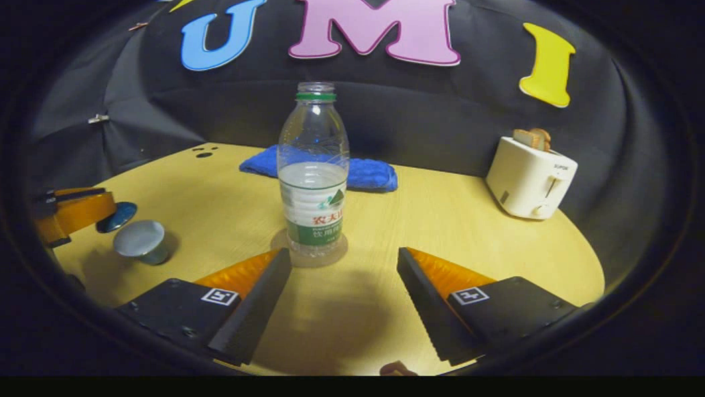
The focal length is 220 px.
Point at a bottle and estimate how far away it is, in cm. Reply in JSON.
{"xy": [314, 141], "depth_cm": 16.0}
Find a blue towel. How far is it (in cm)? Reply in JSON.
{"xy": [371, 173], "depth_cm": 39.3}
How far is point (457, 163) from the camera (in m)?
0.483
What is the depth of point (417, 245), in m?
0.262
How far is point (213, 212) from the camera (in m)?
0.303
